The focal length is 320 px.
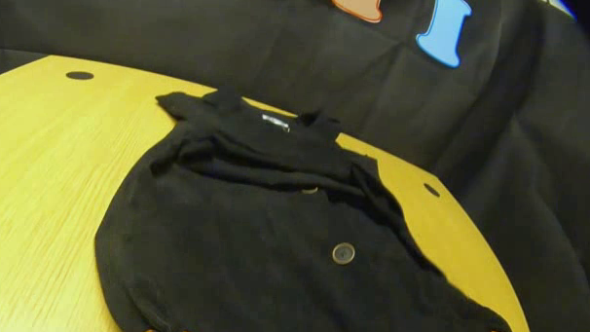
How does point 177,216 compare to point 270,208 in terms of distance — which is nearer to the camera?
point 177,216

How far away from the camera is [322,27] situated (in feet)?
2.363

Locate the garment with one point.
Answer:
[270,261]

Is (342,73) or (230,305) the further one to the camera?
(342,73)

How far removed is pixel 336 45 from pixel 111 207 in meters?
0.720

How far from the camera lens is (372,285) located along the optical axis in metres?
0.285

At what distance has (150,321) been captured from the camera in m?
0.138

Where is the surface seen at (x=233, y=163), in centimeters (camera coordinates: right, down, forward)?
(-7.2, -0.4, 35.5)

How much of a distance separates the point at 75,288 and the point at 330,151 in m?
0.394

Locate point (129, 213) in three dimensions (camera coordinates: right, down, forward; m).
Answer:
(-0.129, 0.042, 0.213)

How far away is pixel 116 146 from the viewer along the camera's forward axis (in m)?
0.312

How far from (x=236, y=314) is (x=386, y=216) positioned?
266mm

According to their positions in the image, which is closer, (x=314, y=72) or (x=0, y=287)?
(x=0, y=287)

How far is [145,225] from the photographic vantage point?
21.4 centimetres

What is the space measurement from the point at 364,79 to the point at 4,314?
890 mm

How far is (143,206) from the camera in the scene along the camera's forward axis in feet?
0.755

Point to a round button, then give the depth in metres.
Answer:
[344, 252], 0.309 metres

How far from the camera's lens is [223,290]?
19.9 cm

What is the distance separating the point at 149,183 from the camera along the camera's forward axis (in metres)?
0.258
